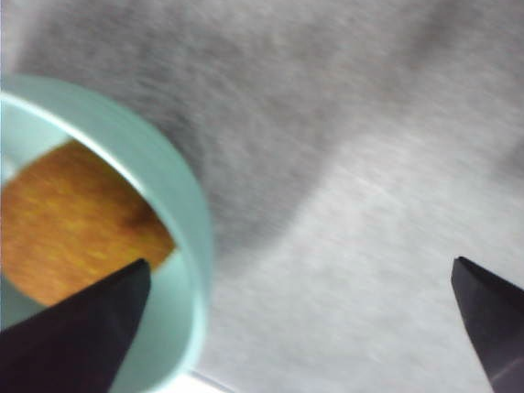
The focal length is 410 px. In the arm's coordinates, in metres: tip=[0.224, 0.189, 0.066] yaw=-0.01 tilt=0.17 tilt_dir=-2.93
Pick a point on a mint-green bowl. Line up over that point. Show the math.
Mint-green bowl: at (46, 111)
Spot straight below the gripper: (321, 204)
Offset right in the picture ≈ -0.058 m
Offset up in the picture ≈ 0.050 m
Picture right, in the arm's axes = (cos(yaw), sin(yaw)) = (cos(-0.01), sin(-0.01)) = (1.000, -0.010)
Picture up, in the arm's axes = (-sin(yaw), cos(yaw)) = (0.010, 1.000)
Move = offset right * picture right + offset up * picture up = -0.058 * (1.000, -0.010) + 0.050 * (0.010, 1.000) = (-0.058, 0.051) m
New position = tip + move = (0.224, 0.189) + (-0.058, 0.051) = (0.166, 0.240) m
Length of the move = sqrt((-0.058)^2 + 0.051^2) = 0.077 m
Lined up before moving (within 0.02 m)? 0.077 >= 0.02, so no
